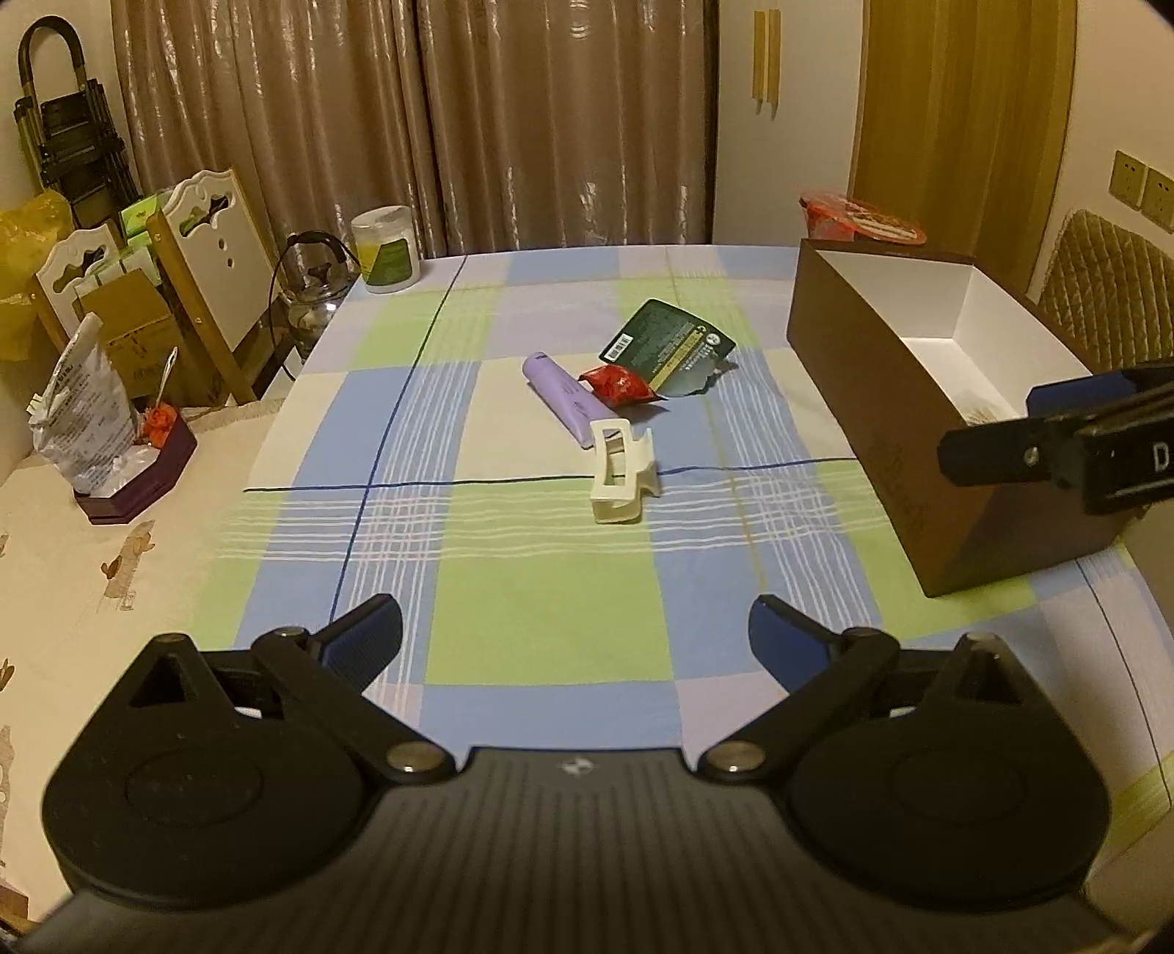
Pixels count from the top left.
Input: With pixel columns counted from the left edge, is the centre column minus the brown box @ (881, 412)'s column negative or positive?
Output: negative
Input: To push the brown box @ (881, 412) off the nearer of the photo's left and right edges, which side of it do I poke, right or left?
Output: left
